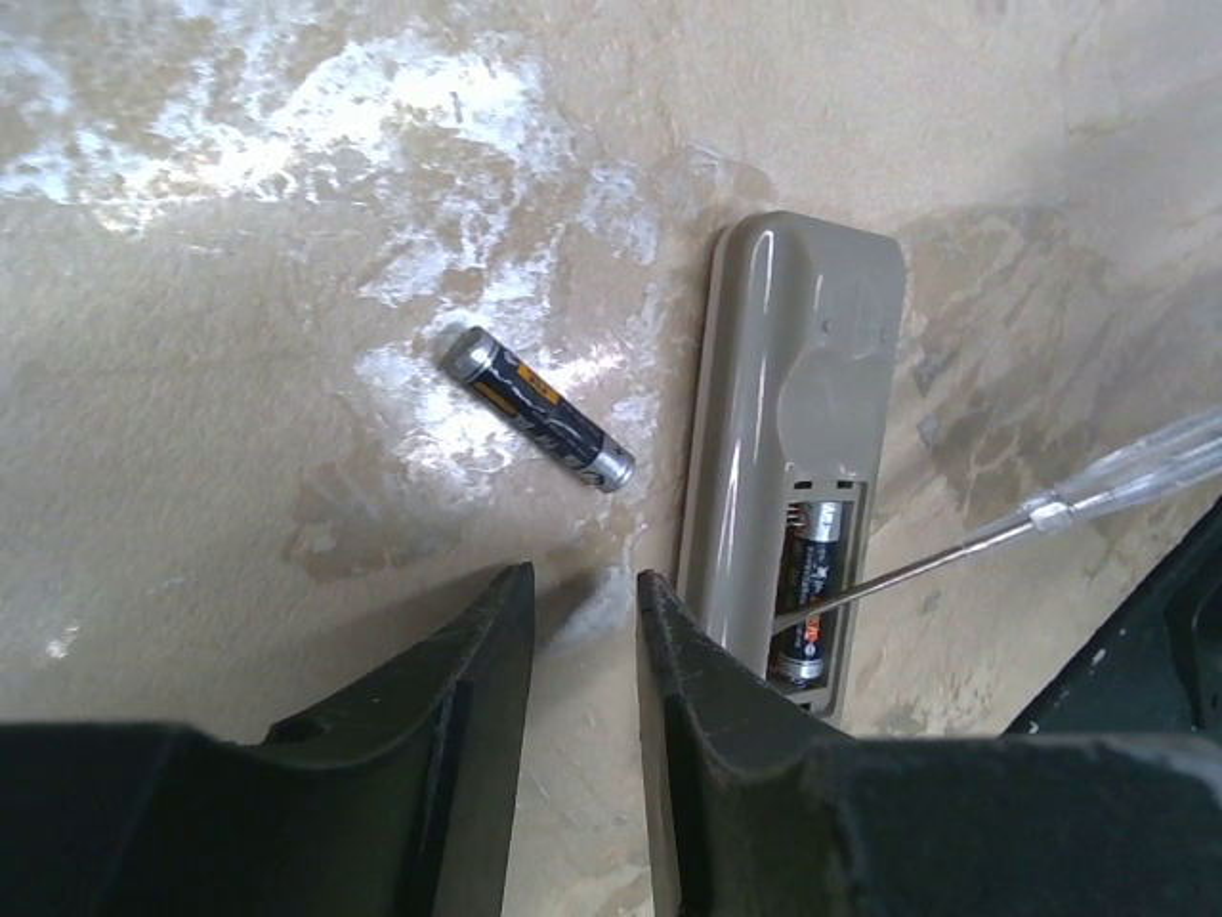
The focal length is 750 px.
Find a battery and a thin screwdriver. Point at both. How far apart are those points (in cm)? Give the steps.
Battery: pixel (478, 362), depth ≈ 13.0 cm
Thin screwdriver: pixel (1177, 457), depth ≈ 15.4 cm
Gap across the image ≈ 14.2 cm
Depth gap = 15.4 - 13.0 = 2.4 cm
Distance = √(gap across the image² + depth gap²) = √(14.2² + 2.4²) = 14.4 cm
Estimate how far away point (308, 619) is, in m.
0.132
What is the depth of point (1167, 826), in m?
0.031
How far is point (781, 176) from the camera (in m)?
0.168
